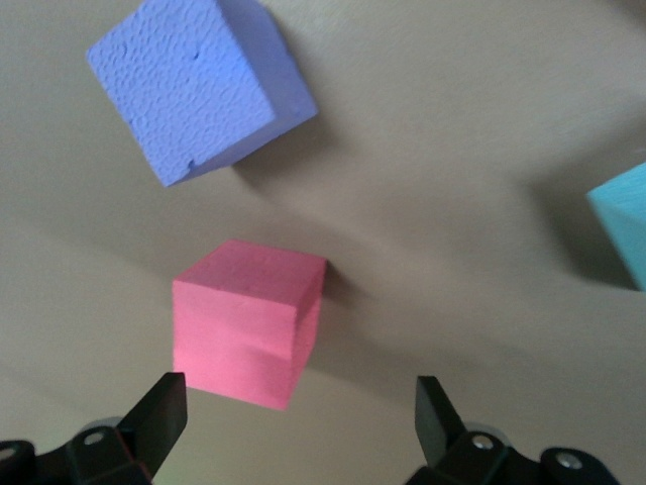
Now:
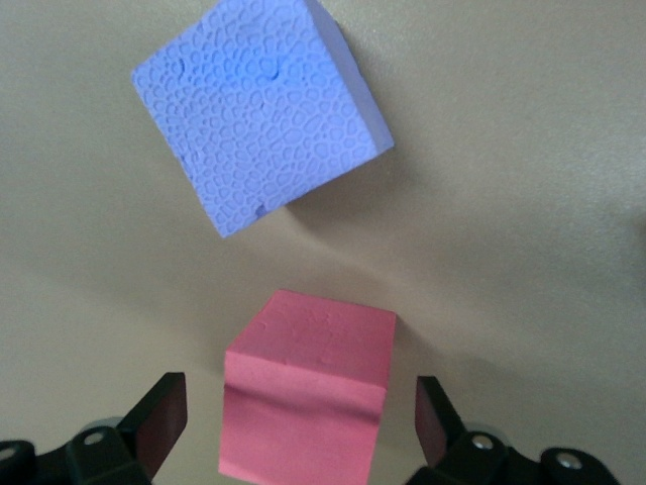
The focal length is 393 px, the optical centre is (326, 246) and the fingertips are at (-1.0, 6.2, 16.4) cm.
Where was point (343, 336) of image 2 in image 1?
[274, 273]
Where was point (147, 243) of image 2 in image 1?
[119, 200]
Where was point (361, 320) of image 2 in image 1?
[294, 263]
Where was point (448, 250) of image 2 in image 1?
[367, 204]
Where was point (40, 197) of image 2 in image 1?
[25, 161]
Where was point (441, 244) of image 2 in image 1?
[361, 199]
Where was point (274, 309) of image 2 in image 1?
[221, 253]
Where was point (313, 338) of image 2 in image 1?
[248, 273]
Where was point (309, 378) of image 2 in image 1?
[237, 301]
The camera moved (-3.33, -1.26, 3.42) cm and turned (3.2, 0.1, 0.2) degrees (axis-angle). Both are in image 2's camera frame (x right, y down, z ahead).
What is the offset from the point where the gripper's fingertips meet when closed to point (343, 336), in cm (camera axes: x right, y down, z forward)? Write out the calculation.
Same point in image 1: (274, 273)
Lens distortion: small
Without the rotation = (274, 273) rotated by (-3.2, -0.1, -0.2) degrees = (273, 295)
Parallax in x = 273 - 343 = -70 px
Pixels from centre = 273 - 326 = -53 px
Depth = (focal length * move right - pixels from centre * move ahead) / parallax = (393 * (-3.33) - (-53) * 3.42) / (-70) = (-1308.69 - (-181.26)) / (-70) = -1127.43 / (-70) = 16.1 cm
Right of the camera = (x - centre x) * depth / focal length = (343 - 326) * 16.1 / 393 = 0.7 cm
Down from the camera = (y - centre y) * depth / focal length = (336 - 246) * 16.1 / 393 = 3.7 cm
From the fingertips = (right, down, depth) - fingertips = (0.7, 3.7, 16.1) - (-1.0, 6.2, 16.4) = (1.7, -2.5, -0.3) cm
If I closed now, would that point be between the fingertips? no
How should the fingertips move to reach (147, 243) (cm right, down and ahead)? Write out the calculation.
Same point in image 1: (119, 200)
Lens distortion: small
Without the rotation = (119, 200) rotated by (-3.2, -0.1, -0.2) degrees = (119, 223)
Parallax in x = 119 - 147 = -28 px
Pixels from centre = 119 - 326 = -207 px
Depth = (focal length * move right - pixels from centre * move ahead) / parallax = (393 * (-3.33) - (-207) * 3.42) / (-28) = (-1308.69 - (-707.94)) / (-28) = -600.75 / (-28) = 21.5 cm
Right of the camera = (x - centre x) * depth / focal length = (147 - 326) * 21.5 / 393 = -9.8 cm
Down from the camera = (y - centre y) * depth / focal length = (243 - 246) * 21.5 / 393 = -0.2 cm
From the fingertips = (right, down, depth) - fingertips = (-9.8, -0.2, 21.5) - (-1.0, 6.2, 16.4) = (-8.8, -6.4, 5.1) cm
If I closed now, would that point be between the fingertips? no
